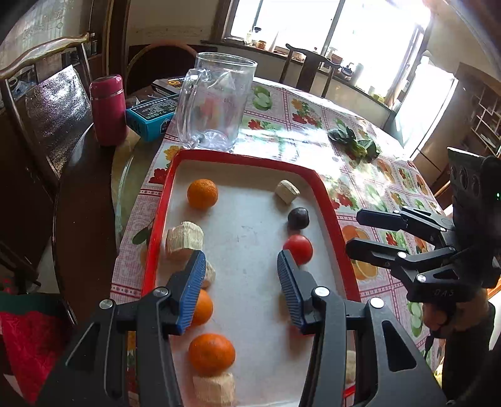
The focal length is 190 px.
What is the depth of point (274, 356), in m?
0.14
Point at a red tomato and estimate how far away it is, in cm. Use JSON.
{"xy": [298, 249], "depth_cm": 18.7}
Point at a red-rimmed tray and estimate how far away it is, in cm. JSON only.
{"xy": [246, 160], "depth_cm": 25.9}
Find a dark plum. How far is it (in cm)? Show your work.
Location: (298, 218)
Endpoints: (287, 221), (309, 216)
Size in pixels = √((309 - 287)² + (221 - 216)²) = 23 px
True size ≈ 2.7 cm
Distance from the camera = focal length · true size / size in pixels = 190 · 2.7 / 23 = 22.3 cm
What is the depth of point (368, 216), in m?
0.17
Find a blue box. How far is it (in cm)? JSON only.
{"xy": [150, 117], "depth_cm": 26.8}
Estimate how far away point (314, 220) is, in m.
0.25
